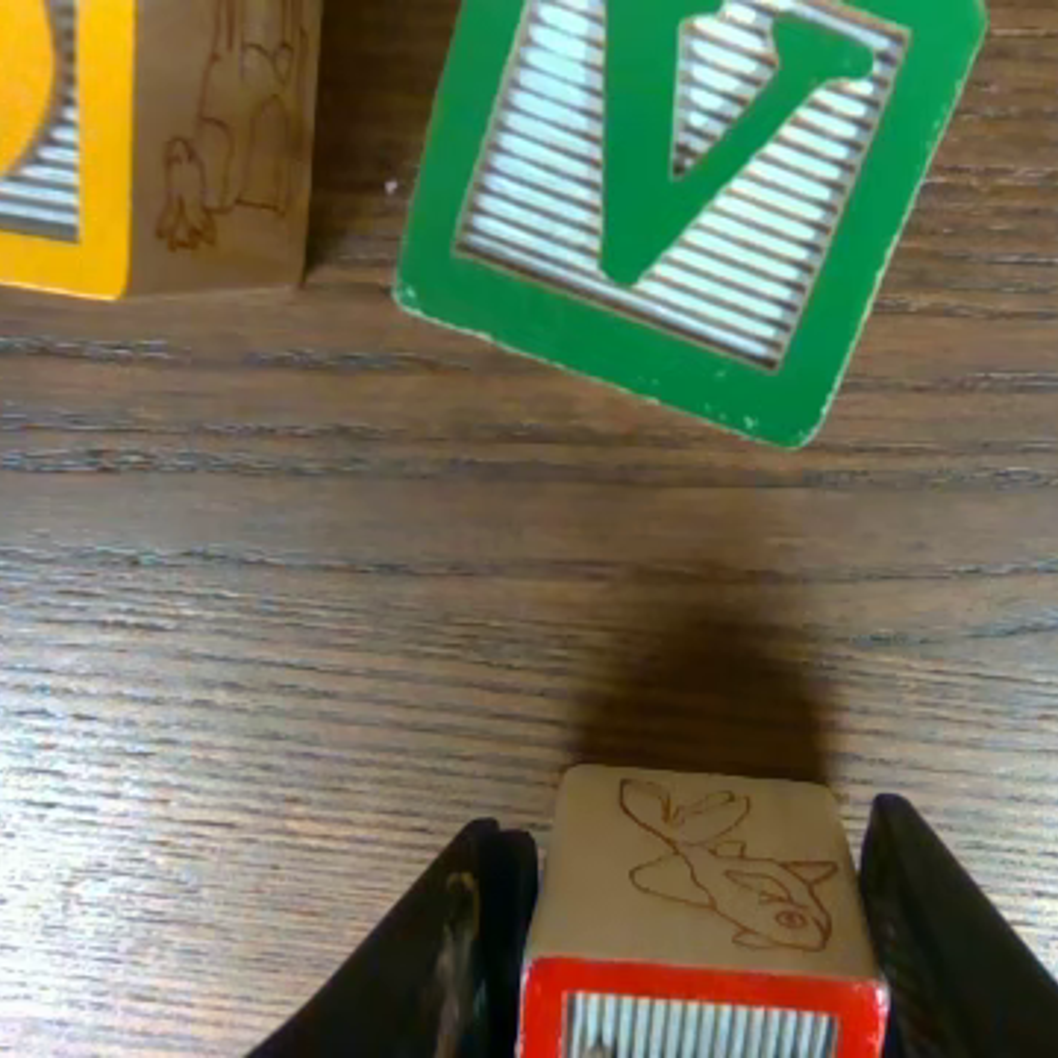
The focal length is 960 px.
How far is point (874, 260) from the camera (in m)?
0.061
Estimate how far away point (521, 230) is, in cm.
6.1
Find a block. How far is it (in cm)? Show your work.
Position in the image: (697, 956)
Edges: (536, 912), (862, 912)
Apparent size = 862 − 536 = 326 px
Physical size ≈ 2.8 cm
Distance = focal length × physical size / apparent size = 960 × 2.8 / 326 = 8.2 cm
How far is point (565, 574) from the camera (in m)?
0.099
